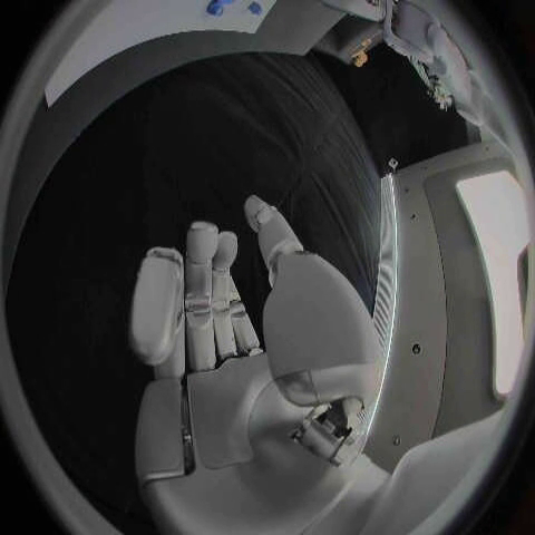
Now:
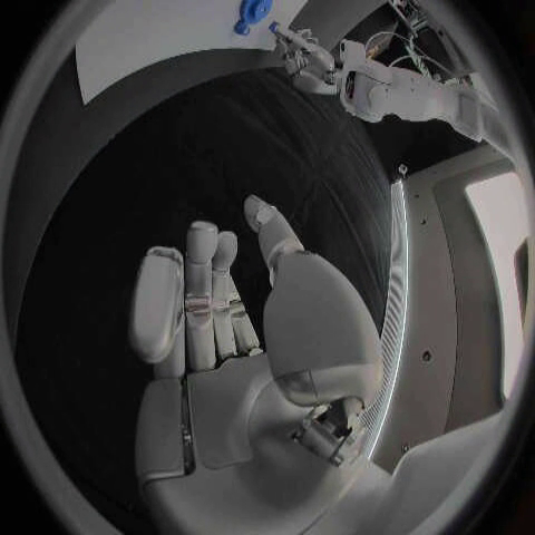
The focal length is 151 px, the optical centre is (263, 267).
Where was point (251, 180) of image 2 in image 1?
[234, 172]
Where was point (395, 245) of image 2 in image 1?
[384, 240]
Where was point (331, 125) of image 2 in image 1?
[321, 117]
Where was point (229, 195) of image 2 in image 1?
[210, 189]
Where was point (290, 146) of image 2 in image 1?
[277, 137]
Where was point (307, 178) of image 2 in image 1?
[294, 171]
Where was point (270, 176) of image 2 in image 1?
[255, 168]
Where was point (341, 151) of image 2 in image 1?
[331, 143]
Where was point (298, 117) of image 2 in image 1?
[286, 107]
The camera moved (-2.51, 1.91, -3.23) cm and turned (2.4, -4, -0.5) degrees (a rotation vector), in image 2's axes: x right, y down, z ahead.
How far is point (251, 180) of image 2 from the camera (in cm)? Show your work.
Same point in image 1: (234, 172)
Lens distortion: too large to triangulate
Depth: about 71.7 cm
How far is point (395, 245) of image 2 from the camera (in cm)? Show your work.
Same point in image 1: (384, 240)
Lens distortion: too large to triangulate
Depth: about 159.4 cm
